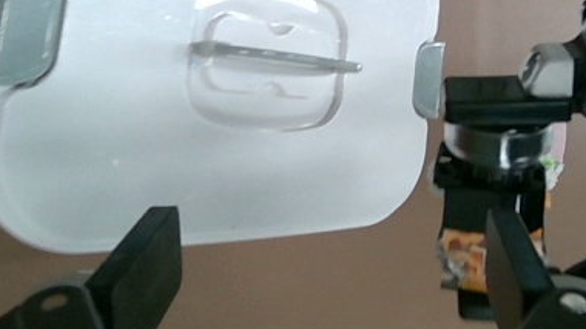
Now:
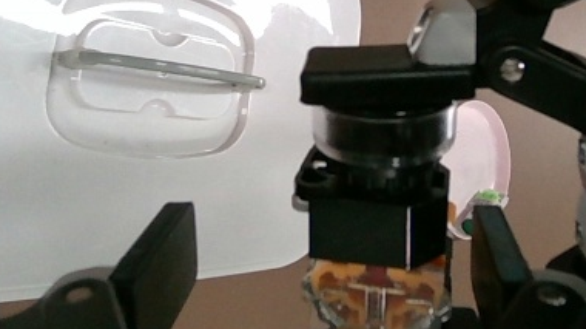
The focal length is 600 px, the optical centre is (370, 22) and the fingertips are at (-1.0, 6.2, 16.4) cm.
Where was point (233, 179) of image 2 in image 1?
[332, 150]
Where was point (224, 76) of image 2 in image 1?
[325, 62]
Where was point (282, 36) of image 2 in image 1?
[372, 23]
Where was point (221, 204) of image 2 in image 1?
[322, 171]
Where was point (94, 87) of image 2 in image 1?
[222, 72]
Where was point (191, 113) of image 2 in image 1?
[298, 93]
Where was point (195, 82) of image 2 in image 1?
[301, 67]
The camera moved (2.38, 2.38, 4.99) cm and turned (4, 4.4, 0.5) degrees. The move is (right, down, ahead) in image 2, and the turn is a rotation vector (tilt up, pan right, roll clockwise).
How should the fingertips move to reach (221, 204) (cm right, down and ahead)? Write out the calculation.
In image 1: (322, 171)
Lens distortion: small
Without the rotation = (322, 171) rotated by (-4, -4.4, -0.5) degrees = (275, 219)
Disparity in x = 275 - 221 = 54 px
Pixels from centre = 275 - 370 = -95 px
Depth = (focal length · move right - pixels from centre · move ahead) / disparity = (600 · 2.38 - (-95) · 4.99) / 54 = (1428 - (-474.05)) / 54 = 1902.05 / 54 = 35.2 cm
Right of the camera = (x - centre x) · depth / focal length = (221 - 370) · 35.2 / 600 = -8.7 cm
Down from the camera = (y - centre y) · depth / focal length = (204 - 22) · 35.2 / 600 = 10.7 cm
From the fingertips = (right, down, depth) - fingertips = (-8.7, 10.7, 35.2) - (-1.0, 6.2, 16.4) = (-7.7, 4.5, 18.8) cm
Would the fingertips close on that exact spot? no
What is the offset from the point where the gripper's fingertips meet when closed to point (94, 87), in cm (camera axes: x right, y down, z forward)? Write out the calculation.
In image 1: (222, 72)
Lens distortion: small
Without the rotation = (222, 72) rotated by (-4, -4.4, -0.5) degrees = (171, 118)
Disparity in x = 171 - 94 = 77 px
Pixels from centre = 171 - 370 = -199 px
Depth = (focal length · move right - pixels from centre · move ahead) / disparity = (600 · 2.38 - (-199) · 4.99) / 77 = (1428 - (-993.01)) / 77 = 2421.01 / 77 = 31.4 cm
Right of the camera = (x - centre x) · depth / focal length = (94 - 370) · 31.4 / 600 = -14.4 cm
Down from the camera = (y - centre y) · depth / focal length = (87 - 22) · 31.4 / 600 = 3.4 cm
From the fingertips = (right, down, depth) - fingertips = (-14.4, 3.4, 31.4) - (-1.0, 6.2, 16.4) = (-13.4, -2.8, 15.0) cm
Would the fingertips close on that exact spot? no
